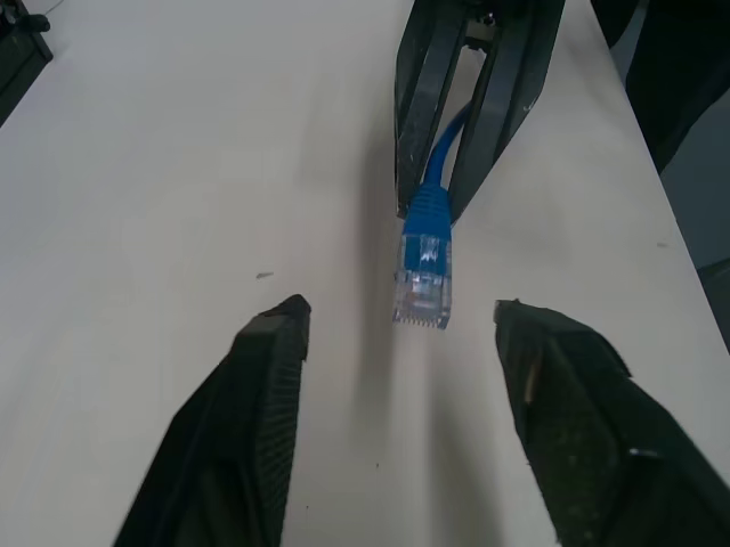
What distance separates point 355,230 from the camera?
0.588 feet

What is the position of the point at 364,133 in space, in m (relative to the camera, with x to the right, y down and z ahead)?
(0.000, -0.068, 0.216)

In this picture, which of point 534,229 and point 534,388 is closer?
point 534,388

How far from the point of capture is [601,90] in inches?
9.52

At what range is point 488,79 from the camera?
0.116 m

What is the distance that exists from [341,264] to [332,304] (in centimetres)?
1.8

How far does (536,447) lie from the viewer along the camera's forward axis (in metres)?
0.080

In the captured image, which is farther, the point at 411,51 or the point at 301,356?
the point at 411,51

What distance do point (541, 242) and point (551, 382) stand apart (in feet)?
0.366

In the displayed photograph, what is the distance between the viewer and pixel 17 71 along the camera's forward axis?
247mm

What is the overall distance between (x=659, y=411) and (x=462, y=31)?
10.7 cm

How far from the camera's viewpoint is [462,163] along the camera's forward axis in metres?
0.116

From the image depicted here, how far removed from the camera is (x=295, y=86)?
9.56 inches

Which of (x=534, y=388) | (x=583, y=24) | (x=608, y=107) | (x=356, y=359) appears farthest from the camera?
(x=583, y=24)

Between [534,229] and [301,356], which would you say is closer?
[301,356]

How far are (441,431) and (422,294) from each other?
0.055 metres

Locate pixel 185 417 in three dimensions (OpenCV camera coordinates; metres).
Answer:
(-0.027, 0.021, 0.066)

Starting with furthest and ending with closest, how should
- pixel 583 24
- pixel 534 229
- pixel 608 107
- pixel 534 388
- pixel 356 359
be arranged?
1. pixel 583 24
2. pixel 608 107
3. pixel 534 229
4. pixel 356 359
5. pixel 534 388

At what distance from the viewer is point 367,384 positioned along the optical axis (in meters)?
0.139

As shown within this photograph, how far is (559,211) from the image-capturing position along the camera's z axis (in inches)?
7.26

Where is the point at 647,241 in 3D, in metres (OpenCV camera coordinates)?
(0.112, -0.013, 0.176)

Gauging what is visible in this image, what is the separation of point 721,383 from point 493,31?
0.418 ft

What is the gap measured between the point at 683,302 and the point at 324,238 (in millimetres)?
133
